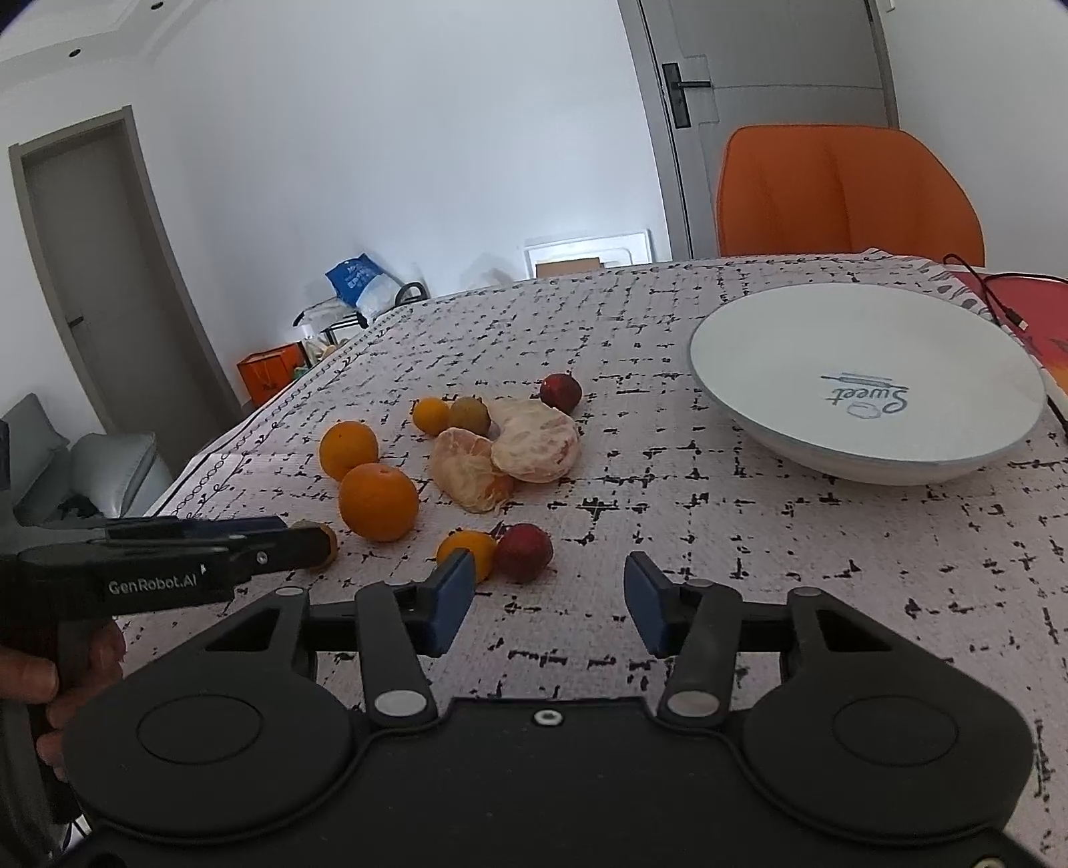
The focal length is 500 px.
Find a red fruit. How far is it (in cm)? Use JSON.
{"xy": [524, 549], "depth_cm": 19.3}
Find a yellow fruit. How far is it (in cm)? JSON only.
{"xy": [432, 411], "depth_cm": 31.6}
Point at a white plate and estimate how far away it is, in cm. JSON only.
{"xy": [862, 381], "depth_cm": 25.0}
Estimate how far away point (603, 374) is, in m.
0.33
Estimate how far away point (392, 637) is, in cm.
7.3
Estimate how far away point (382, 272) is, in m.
1.96
